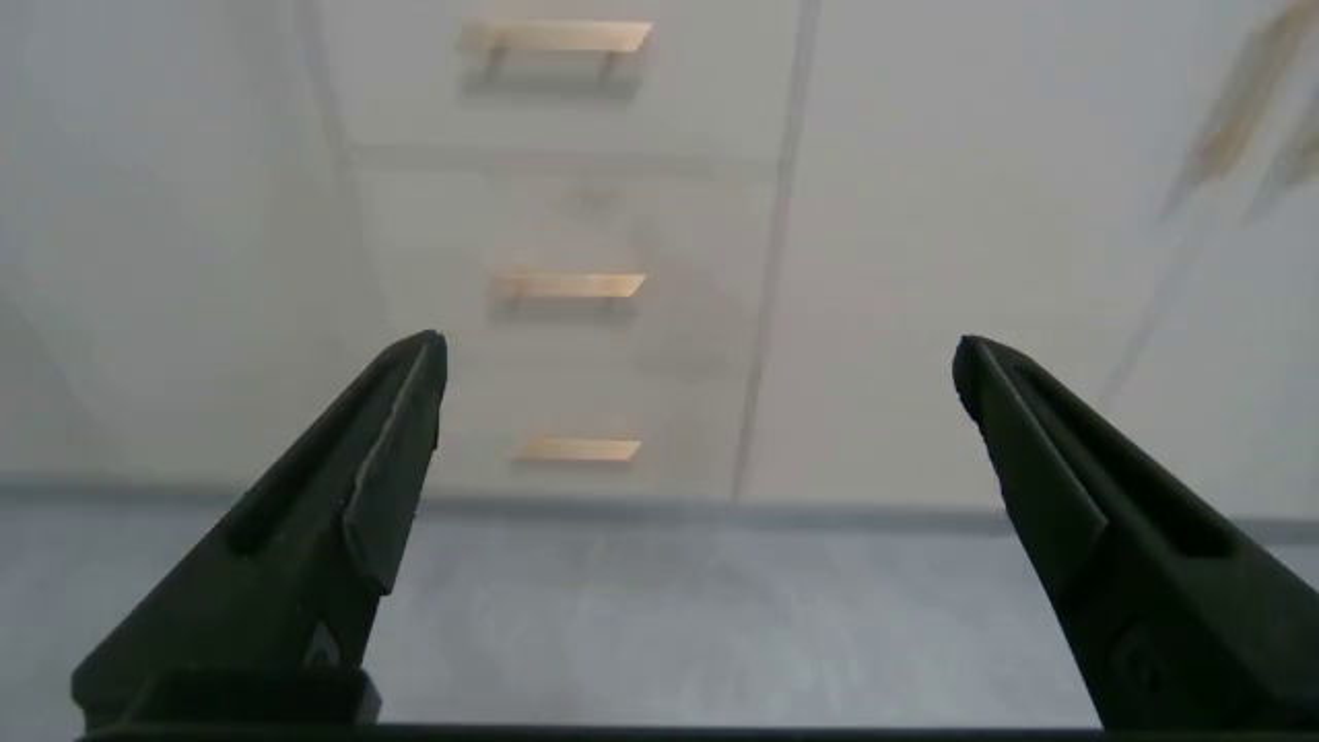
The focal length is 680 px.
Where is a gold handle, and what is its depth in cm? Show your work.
Position in the image: (547, 446)
Opposite edges: (520, 447), (635, 451)
Apparent size = sqrt((635 - 520)^2 + (451 - 447)^2) = 115 px
Physical size: about 14.8 cm
Depth = focal length * physical size / apparent size = 680 * 14.8 / 115 = 87.5 cm
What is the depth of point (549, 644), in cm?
82.0
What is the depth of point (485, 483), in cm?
93.0
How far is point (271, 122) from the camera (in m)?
0.60
